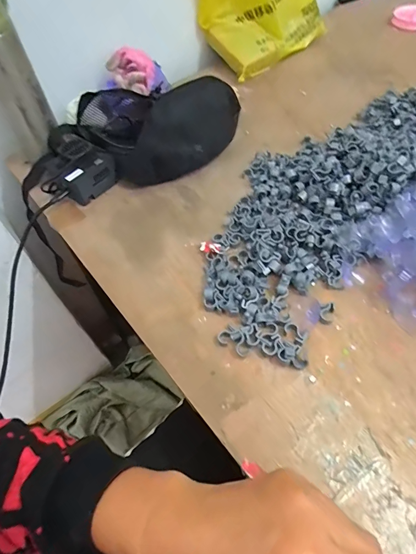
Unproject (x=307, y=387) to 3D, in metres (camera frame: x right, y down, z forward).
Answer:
(0.098, 0.109, 0.360)

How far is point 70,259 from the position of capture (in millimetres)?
707

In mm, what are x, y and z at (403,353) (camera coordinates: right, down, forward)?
(202, 79, 375)

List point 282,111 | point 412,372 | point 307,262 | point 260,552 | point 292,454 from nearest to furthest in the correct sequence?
point 260,552 < point 292,454 < point 412,372 < point 307,262 < point 282,111

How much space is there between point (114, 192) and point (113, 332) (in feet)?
2.358

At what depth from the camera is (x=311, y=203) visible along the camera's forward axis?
0.483 metres

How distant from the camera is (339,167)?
485mm

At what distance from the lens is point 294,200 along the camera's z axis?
502 millimetres

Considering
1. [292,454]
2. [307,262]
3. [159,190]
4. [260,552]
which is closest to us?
[260,552]

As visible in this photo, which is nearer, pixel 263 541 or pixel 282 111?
pixel 263 541

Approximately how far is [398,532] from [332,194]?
0.363 m

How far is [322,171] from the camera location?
1.591 ft

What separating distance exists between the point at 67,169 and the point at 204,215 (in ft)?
0.654

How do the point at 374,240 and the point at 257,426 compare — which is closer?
the point at 257,426

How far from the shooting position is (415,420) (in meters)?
0.336

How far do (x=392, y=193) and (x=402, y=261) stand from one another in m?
0.100

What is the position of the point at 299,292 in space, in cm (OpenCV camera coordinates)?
(10.5, 1.7, 41.9)

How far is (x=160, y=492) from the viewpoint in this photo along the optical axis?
0.684 feet

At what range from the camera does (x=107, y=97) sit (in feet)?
1.890

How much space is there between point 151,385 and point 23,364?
1.149 feet

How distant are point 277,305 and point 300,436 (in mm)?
137

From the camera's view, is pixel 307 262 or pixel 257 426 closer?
pixel 257 426

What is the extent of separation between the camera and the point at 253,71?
27.92 inches
